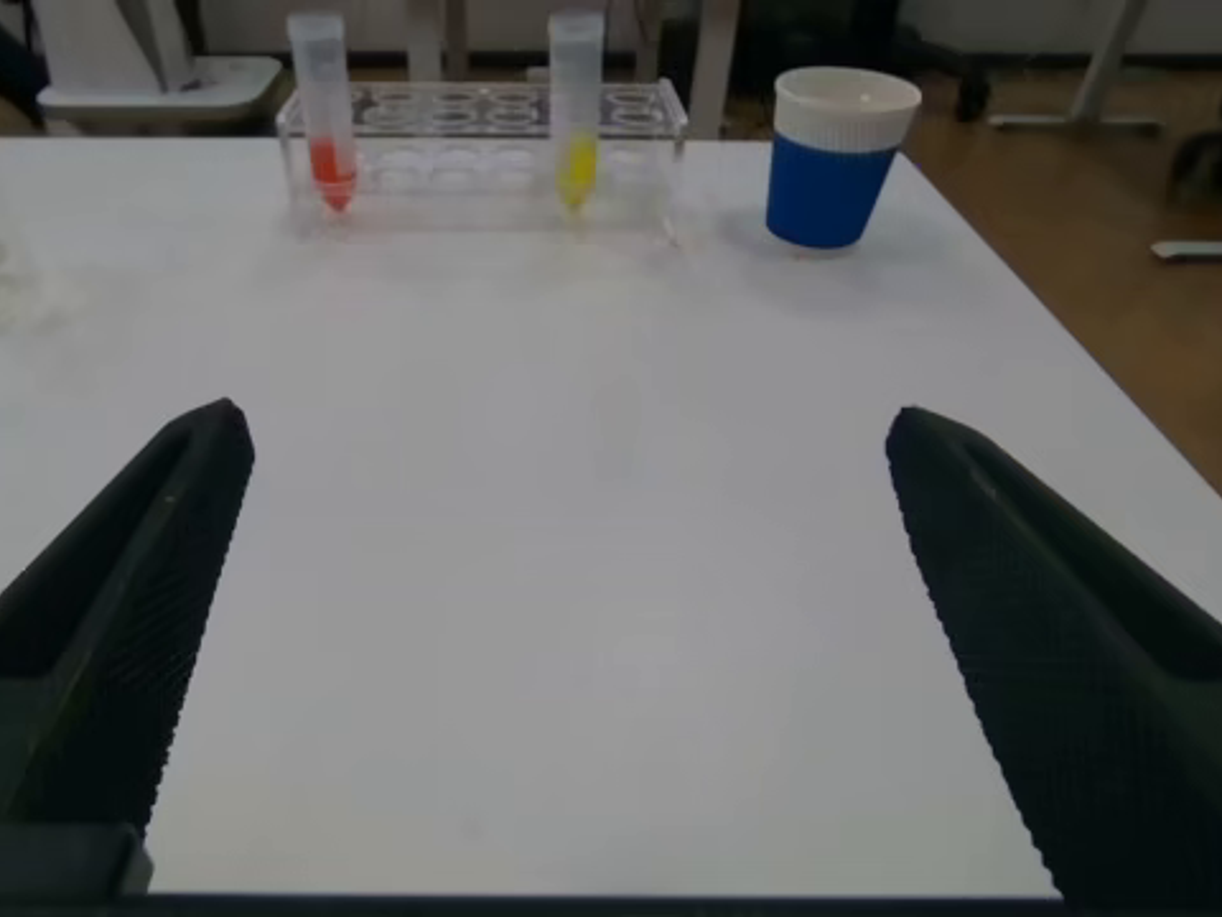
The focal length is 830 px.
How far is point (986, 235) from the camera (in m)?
2.13
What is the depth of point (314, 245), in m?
0.52
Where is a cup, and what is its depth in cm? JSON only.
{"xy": [846, 110], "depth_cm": 43.6}
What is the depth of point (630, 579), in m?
0.31
